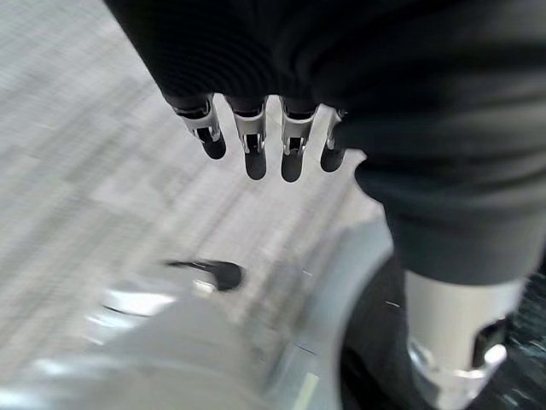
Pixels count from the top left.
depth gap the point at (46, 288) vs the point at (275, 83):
39.8 cm
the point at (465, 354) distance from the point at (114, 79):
71.4 cm
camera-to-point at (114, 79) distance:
56.5 cm
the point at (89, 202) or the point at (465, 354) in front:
The point at (465, 354)
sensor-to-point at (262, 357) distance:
55.5 cm
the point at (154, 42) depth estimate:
6.1 cm
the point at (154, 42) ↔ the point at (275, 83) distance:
2.9 cm
